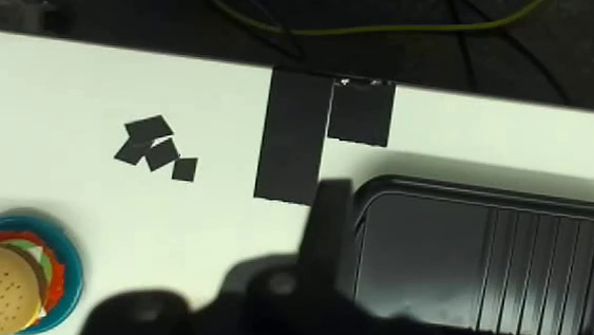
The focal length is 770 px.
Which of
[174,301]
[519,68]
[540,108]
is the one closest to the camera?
[174,301]

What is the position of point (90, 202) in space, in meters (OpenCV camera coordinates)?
(-0.165, 0.027, 0.662)

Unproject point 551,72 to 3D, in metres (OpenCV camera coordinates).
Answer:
(0.468, -0.174, 1.371)

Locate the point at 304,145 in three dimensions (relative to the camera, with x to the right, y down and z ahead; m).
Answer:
(0.007, -0.019, 0.642)

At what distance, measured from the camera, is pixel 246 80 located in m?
0.637

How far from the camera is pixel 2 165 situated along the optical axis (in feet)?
2.171

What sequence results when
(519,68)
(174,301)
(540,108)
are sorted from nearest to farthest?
(174,301) → (540,108) → (519,68)

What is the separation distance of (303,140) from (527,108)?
7.36 inches

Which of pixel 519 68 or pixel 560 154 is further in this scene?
pixel 519 68

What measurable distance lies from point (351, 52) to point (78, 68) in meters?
0.810

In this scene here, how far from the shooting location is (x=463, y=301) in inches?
25.59

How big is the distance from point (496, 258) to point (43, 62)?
0.399 m

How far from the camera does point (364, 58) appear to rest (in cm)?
139.6

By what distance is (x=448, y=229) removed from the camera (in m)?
0.637

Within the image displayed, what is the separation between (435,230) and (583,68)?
0.864m

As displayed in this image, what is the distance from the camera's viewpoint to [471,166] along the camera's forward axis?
0.635 metres

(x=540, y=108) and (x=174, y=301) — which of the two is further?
(x=540, y=108)

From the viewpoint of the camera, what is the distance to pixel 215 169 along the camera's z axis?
0.651 meters

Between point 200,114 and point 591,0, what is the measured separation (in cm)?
95.9

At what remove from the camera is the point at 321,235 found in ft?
0.437

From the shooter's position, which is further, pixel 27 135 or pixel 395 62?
pixel 395 62

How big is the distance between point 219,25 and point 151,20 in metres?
0.120

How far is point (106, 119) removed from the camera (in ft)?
2.131
